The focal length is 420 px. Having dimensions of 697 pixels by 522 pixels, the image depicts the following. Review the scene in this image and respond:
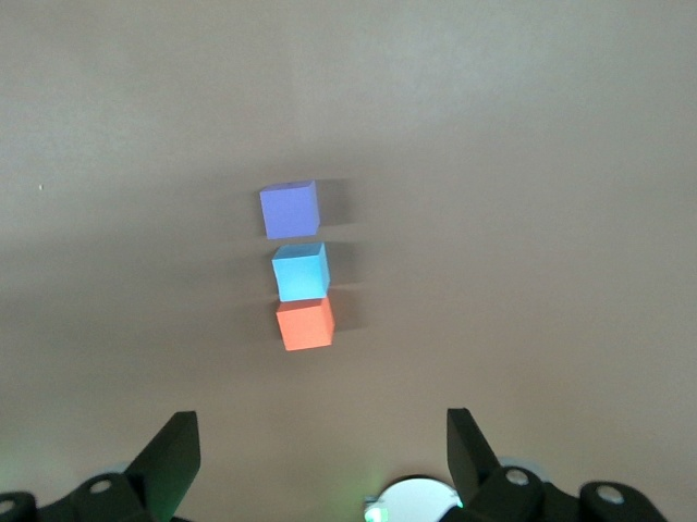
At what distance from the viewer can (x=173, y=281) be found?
0.624 metres

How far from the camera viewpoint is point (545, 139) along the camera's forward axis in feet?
1.719

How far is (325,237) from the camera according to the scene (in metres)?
0.588

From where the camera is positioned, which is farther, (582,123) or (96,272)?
(96,272)

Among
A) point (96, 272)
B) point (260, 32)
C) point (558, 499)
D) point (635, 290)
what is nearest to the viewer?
point (558, 499)

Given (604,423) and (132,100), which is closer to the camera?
(132,100)

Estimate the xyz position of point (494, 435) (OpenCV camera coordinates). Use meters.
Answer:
(0.237, 0.285, 0.690)

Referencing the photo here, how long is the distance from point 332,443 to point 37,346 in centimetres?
51.0

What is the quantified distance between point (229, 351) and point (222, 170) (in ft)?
0.930

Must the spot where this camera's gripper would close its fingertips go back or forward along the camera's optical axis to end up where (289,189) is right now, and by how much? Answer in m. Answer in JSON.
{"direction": "forward", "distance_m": 0.342}

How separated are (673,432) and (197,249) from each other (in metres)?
0.795

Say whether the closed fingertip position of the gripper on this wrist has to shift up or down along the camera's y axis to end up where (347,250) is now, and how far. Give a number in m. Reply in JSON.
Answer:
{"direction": "up", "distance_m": 0.077}

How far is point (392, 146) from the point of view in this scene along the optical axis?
1.764ft

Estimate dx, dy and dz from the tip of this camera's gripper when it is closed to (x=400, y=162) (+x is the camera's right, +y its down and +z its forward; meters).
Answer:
(0.074, -0.189, 0.381)

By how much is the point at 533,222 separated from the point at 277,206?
337 millimetres

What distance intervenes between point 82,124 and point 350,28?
0.369 meters

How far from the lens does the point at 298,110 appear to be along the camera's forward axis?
0.529 metres

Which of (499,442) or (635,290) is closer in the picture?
(635,290)

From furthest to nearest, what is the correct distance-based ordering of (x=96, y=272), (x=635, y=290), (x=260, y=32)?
1. (x=96, y=272)
2. (x=635, y=290)
3. (x=260, y=32)

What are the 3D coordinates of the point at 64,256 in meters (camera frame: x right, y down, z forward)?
(-0.425, -0.010, 0.619)

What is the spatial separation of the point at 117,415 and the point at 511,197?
728 millimetres

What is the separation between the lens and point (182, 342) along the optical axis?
661 millimetres

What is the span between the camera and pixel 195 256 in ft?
1.993

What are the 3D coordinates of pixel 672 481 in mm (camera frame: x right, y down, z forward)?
(541, 369, 705)

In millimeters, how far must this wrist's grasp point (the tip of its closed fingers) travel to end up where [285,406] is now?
567

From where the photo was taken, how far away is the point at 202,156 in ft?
1.823

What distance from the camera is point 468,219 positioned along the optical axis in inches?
22.27
